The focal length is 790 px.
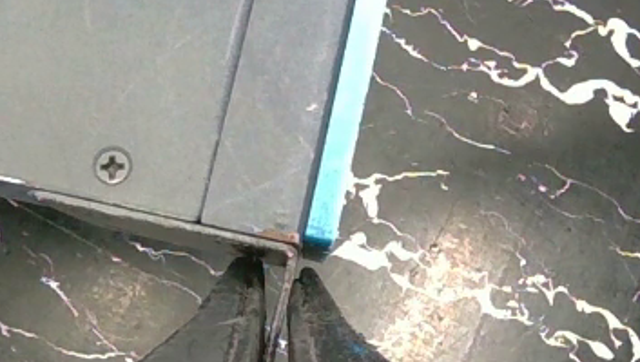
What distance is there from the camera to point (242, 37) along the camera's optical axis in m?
0.118

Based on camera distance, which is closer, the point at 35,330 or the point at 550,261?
the point at 35,330

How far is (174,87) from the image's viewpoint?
116mm

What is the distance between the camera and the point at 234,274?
13.5cm

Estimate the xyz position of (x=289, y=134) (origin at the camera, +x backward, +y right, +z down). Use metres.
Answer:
(-0.116, -0.005, -0.007)

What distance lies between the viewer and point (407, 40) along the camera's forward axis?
462 mm

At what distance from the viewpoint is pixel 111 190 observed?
11.3cm

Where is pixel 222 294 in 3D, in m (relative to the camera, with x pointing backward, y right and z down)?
(-0.123, -0.016, 0.018)

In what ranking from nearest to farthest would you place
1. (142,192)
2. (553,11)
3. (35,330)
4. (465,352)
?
(142,192), (35,330), (465,352), (553,11)

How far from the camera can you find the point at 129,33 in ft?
0.384

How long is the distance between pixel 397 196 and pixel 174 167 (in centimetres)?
33.7

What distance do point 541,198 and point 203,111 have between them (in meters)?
0.371

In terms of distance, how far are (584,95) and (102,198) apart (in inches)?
16.10

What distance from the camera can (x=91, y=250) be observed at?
16.37 inches

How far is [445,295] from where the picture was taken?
0.440 meters

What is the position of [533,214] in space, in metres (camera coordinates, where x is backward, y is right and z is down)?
(-0.455, 0.122, 0.019)

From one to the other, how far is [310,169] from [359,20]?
0.079 feet

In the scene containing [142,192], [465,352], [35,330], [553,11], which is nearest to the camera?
[142,192]

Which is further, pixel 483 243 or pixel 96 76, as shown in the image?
pixel 483 243

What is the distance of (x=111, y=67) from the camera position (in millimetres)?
116

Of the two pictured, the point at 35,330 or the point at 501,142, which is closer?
the point at 35,330

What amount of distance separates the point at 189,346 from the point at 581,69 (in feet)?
1.387

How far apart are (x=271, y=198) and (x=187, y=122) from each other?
17 mm
